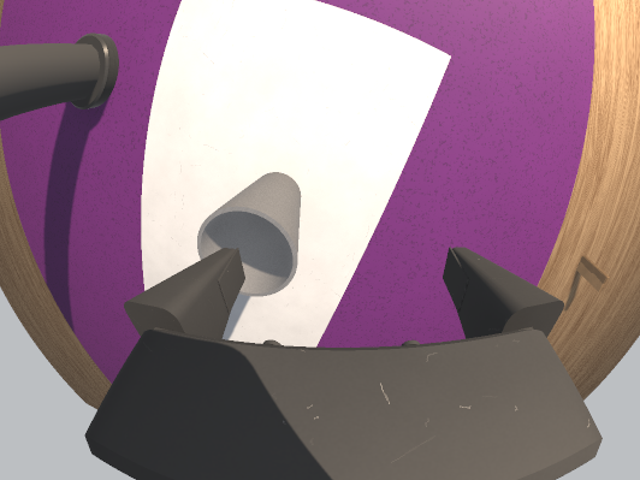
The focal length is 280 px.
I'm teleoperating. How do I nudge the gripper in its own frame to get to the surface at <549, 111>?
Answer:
right: 9.1 inches, up: 2.9 inches, forward: 6.6 inches
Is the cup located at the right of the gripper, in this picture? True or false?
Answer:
false
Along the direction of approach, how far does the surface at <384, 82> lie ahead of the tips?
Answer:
around 6.4 inches
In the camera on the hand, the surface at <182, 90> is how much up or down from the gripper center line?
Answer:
up: 3.4 inches
